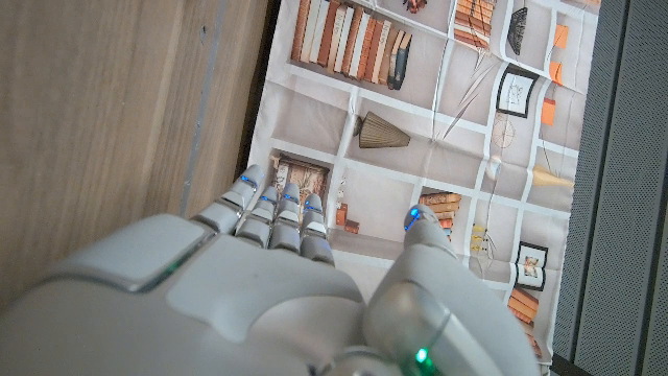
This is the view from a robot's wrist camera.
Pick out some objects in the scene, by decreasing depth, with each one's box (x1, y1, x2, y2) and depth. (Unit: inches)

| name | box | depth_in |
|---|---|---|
| grey perforated panel | [553, 0, 625, 361] | 45.0 |
| bookshelf print fabric sheet | [249, 0, 598, 363] | 22.7 |

